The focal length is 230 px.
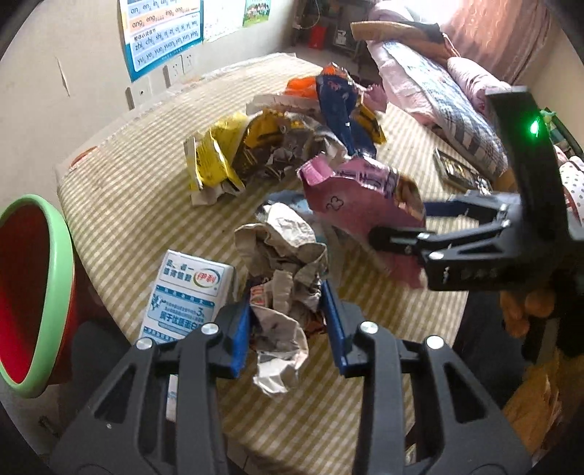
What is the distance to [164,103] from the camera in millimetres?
269

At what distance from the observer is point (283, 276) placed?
0.099 m

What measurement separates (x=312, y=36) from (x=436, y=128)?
2101 mm

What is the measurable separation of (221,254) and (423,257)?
149 millimetres

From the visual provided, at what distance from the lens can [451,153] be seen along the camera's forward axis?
0.333 metres

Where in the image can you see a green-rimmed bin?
(33, 292)

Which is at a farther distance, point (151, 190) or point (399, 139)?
point (399, 139)

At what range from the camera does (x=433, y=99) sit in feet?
1.206

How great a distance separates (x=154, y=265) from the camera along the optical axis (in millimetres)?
162

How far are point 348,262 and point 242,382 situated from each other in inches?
5.25

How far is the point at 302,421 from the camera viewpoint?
0.123 m

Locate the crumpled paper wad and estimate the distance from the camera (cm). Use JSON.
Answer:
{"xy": [281, 270], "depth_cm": 10.2}

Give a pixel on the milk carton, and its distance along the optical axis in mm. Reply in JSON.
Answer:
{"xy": [186, 296], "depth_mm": 122}

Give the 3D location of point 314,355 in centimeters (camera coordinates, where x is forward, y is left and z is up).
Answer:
(15.1, -1.9, -9.6)

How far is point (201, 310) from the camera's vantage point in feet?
0.392

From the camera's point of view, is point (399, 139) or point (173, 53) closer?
point (399, 139)

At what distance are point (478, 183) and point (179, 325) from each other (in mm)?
466

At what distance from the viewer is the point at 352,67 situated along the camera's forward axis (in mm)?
1599

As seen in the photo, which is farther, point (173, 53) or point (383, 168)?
point (173, 53)

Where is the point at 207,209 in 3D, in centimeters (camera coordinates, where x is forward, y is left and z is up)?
(19.6, 7.5, 1.8)
